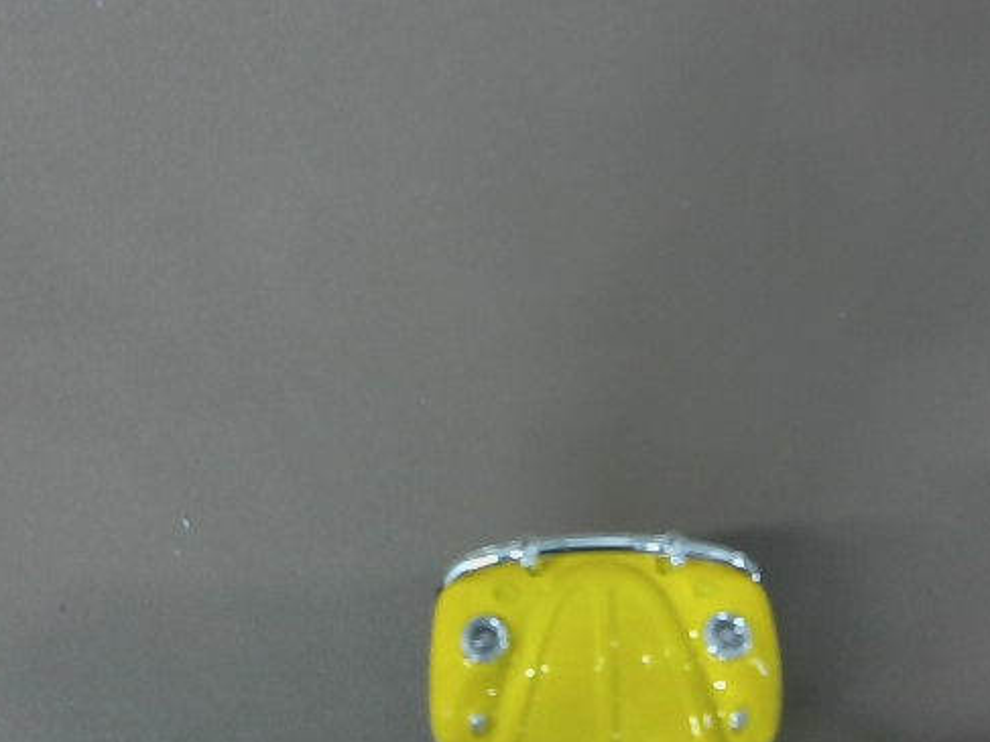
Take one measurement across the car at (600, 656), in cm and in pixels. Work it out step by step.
True span ~ 4.8 cm
Edge pixels: (431, 656), (779, 656)
Span in pixels = 779 - 431 = 348 px
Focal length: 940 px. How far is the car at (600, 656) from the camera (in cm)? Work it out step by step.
Depth = focal length * true span / span in pixels = 940 * 4.8 / 348 = 13.0 cm
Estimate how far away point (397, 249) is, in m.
0.171
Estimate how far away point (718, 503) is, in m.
0.183
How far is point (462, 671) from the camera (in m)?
0.128
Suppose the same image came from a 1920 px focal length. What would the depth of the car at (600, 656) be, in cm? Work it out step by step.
Depth = focal length * true span / span in pixels = 1920 * 4.8 / 348 = 26.5 cm
